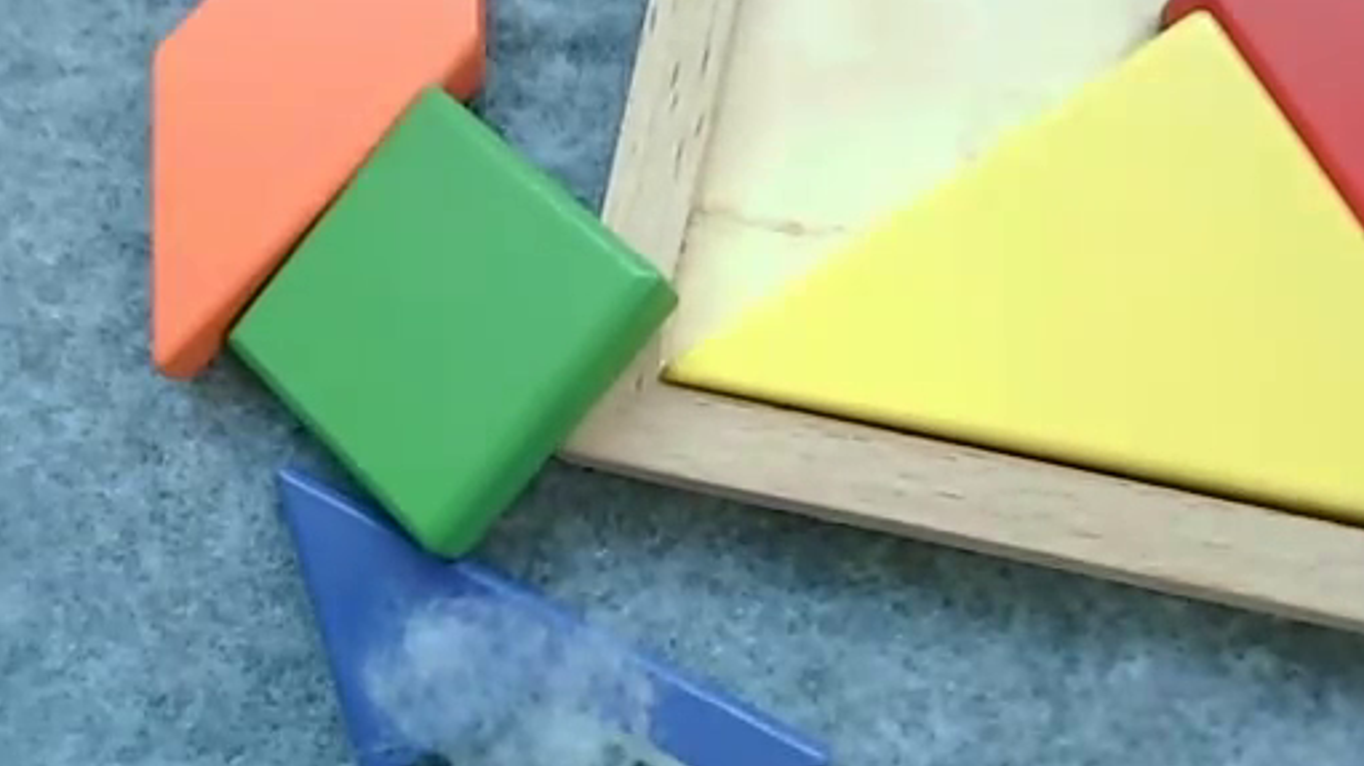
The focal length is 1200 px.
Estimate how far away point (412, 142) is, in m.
0.12
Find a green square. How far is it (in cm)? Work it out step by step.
Location: (457, 310)
Opposite edges: (336, 452), (558, 188)
Apparent size = sqrt((558 - 336)^2 + (452 - 188)^2) = 345 px
True size ≈ 3.4 cm
Depth = focal length * true size / apparent size = 1200 * 3.4 / 345 = 11.8 cm
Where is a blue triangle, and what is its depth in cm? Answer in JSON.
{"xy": [375, 577], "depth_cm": 12.4}
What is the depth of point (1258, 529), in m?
0.12
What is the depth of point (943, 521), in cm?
12.3
